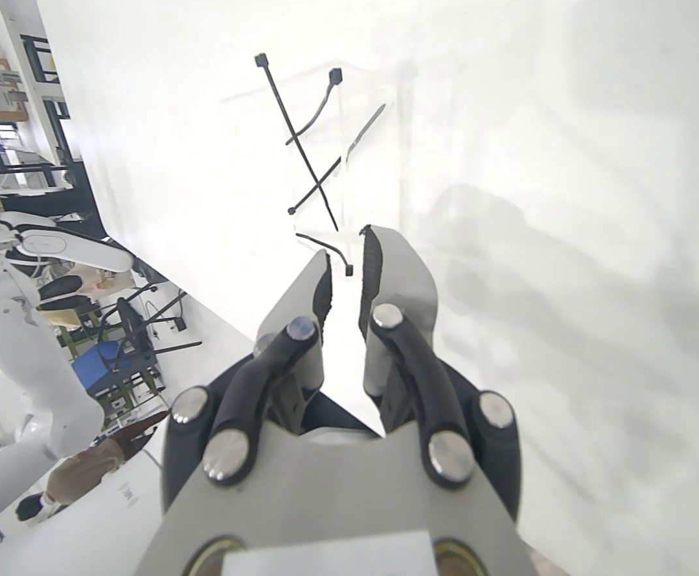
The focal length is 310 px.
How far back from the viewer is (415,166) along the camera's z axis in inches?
5.38

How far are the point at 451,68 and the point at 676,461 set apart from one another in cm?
17.1

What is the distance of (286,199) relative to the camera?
8.09 inches

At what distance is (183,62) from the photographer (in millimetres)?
229

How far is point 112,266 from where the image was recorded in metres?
1.71

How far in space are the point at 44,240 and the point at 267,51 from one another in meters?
1.97

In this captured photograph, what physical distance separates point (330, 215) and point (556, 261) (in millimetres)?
122

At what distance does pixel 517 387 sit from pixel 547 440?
26mm

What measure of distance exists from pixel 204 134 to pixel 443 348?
265 mm

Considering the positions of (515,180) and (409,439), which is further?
(515,180)

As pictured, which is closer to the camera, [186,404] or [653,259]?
[186,404]

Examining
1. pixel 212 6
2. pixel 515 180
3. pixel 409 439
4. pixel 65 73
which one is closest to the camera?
pixel 409 439

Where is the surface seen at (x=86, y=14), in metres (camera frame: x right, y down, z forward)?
(-0.330, -0.343, 0.320)

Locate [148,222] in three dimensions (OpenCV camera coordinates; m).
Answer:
(-0.305, -0.102, 0.430)

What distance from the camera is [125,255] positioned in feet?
5.71

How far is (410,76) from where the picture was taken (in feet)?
0.40

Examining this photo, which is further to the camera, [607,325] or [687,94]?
[607,325]

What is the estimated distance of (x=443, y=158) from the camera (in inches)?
5.01

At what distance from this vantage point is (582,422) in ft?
0.43

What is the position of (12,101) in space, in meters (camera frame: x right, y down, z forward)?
(-1.439, -0.799, 1.127)

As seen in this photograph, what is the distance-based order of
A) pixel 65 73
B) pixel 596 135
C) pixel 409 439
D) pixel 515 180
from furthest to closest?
1. pixel 65 73
2. pixel 515 180
3. pixel 596 135
4. pixel 409 439

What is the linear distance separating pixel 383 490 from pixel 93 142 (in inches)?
26.68

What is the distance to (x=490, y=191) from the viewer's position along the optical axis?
12.0 centimetres
